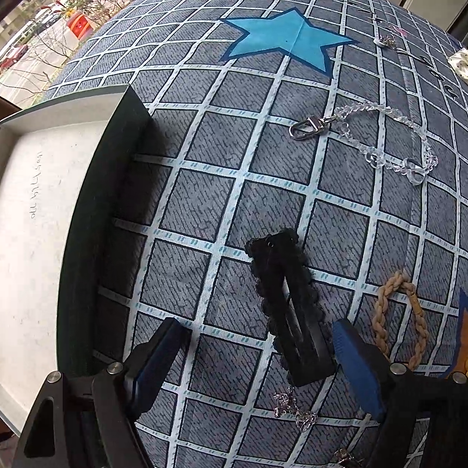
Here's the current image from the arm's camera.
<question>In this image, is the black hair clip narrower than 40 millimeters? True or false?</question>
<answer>true</answer>
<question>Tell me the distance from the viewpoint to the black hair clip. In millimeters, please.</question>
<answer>115</answer>
